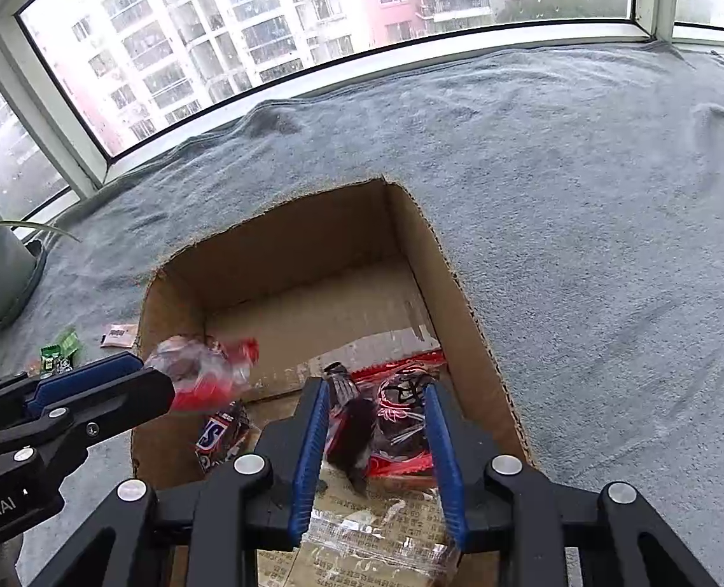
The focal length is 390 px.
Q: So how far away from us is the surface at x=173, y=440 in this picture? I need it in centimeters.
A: 19.3
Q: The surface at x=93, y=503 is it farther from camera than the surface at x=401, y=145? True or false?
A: False
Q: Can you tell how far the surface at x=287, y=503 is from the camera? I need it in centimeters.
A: 7.1
